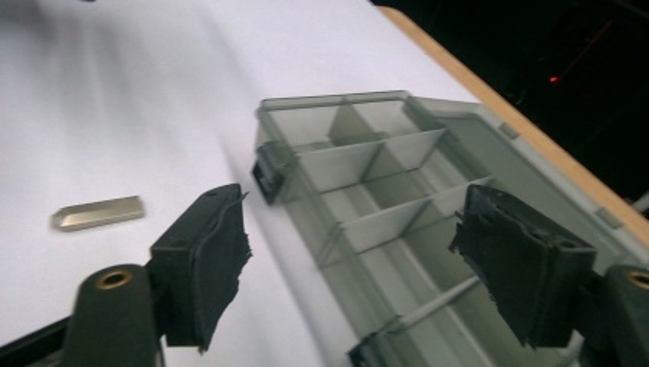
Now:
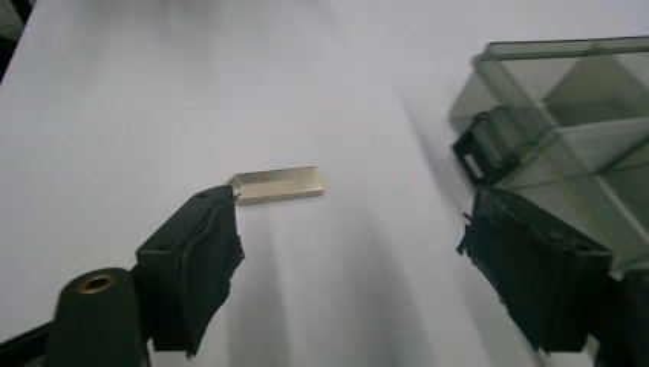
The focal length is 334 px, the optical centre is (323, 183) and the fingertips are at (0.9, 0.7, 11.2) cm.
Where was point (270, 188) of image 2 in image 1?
[96, 215]
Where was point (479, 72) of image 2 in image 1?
[260, 119]
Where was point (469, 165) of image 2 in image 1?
[261, 184]
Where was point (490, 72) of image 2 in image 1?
[265, 119]
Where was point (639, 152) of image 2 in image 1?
[375, 166]
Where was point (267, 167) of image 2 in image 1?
[93, 199]
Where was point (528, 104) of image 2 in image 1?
[282, 140]
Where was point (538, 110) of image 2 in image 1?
[287, 143]
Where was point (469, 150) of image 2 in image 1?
[259, 173]
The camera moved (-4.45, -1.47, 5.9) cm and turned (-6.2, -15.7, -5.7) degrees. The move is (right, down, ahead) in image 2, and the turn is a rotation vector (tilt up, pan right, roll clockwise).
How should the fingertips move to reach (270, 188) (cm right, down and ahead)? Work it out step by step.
Same point in image 1: (96, 215)
Lens distortion: small
Corrected for the turn = (96, 215) rotated by (6.2, 15.7, 5.7) degrees = (211, 161)
Parallax in x = 211 - 270 = -59 px
Pixels from centre = 211 - 323 = -112 px
Depth = (focal length · move right - pixels from centre · move ahead) / parallax = (334 · (-4.45) - (-112) · 5.9) / (-59) = (-1486.3 - (-660.8)) / (-59) = -825.5 / (-59) = 14.0 cm
Right of the camera = (x - centre x) · depth / focal length = (270 - 323) · 14.0 / 334 = -2.2 cm
Down from the camera = (y - centre y) · depth / focal length = (188 - 183) · 14.0 / 334 = 0.2 cm
Offset = (right, down, depth) - fingertips = (-2.2, 0.2, 14.0) - (0.9, 0.7, 11.2) = (-3.1, -0.5, 2.8) cm
Between the fingers? no
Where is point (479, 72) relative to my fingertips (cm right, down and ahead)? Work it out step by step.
Same point in image 1: (260, 119)
Lens distortion: small
Corrected for the turn = (260, 119) rotated by (6.2, 15.7, 5.7) degrees = (360, 80)
Parallax in x = 360 - 479 = -119 px
Pixels from centre = 360 - 323 = 37 px
Depth = (focal length · move right - pixels from centre · move ahead) / parallax = (334 · (-4.45) - 37 · 5.9) / (-119) = (-1486.3 - 218.3) / (-119) = -1704.6 / (-119) = 14.3 cm
Right of the camera = (x - centre x) · depth / focal length = (479 - 323) · 14.3 / 334 = 6.7 cm
Down from the camera = (y - centre y) · depth / focal length = (72 - 183) · 14.3 / 334 = -4.8 cm
Offset = (right, down, depth) - fingertips = (6.7, -4.8, 14.3) - (0.9, 0.7, 11.2) = (5.8, -5.5, 3.1) cm
Between the fingers? no
